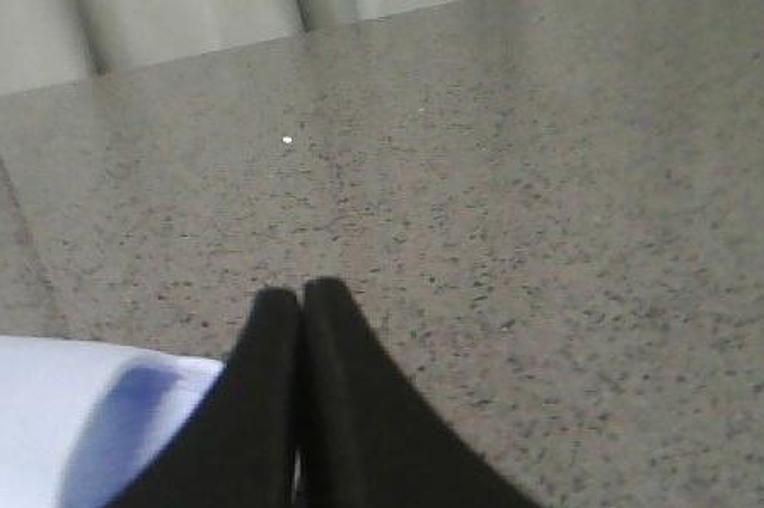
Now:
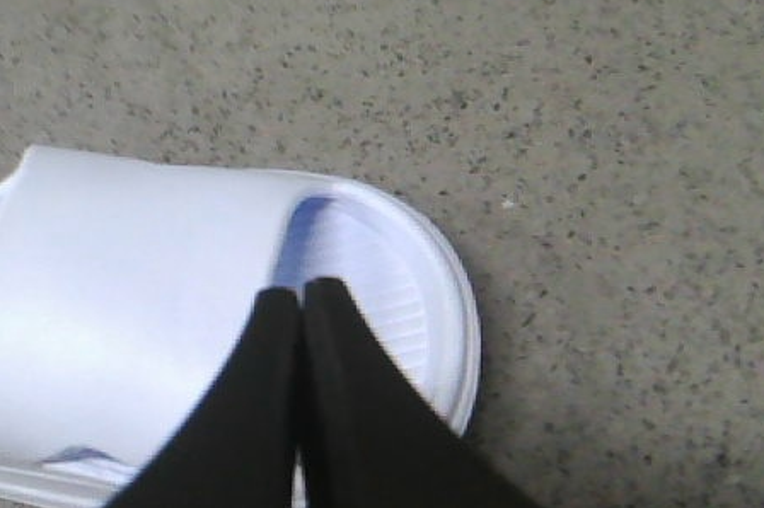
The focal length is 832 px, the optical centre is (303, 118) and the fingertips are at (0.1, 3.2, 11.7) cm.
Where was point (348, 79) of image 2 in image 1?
[218, 305]
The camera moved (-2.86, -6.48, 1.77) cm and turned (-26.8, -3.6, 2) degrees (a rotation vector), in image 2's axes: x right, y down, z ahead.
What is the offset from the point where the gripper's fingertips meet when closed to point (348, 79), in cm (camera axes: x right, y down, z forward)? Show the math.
In image 1: (218, 305)
Lens distortion: small
Corrected for the turn = (218, 305) rotated by (26.8, 3.6, -2) degrees = (271, -90)
Shift in y = -90 - 79 = -169 px
Pixels from centre = -90 - 118 = -208 px
Depth = (focal length · move down - pixels from centre · move ahead) / shift = (832 · (-6.48) - (-208) · 1.77) / (-169) = (-5391.36 - (-368.16)) / (-169) = -5023.2 / (-169) = 29.7 cm
Right of the camera = (x - centre x) · depth / focal length = (348 - 303) · 29.7 / 832 = 1.6 cm
Down from the camera = (y - centre y) · depth / focal length = (79 - 118) · 29.7 / 832 = -1.4 cm
From the fingertips = (right, down, depth) - fingertips = (1.6, -1.4, 29.7) - (0.1, 3.2, 11.7) = (1.5, -4.6, 18.0) cm
Between the fingers? no
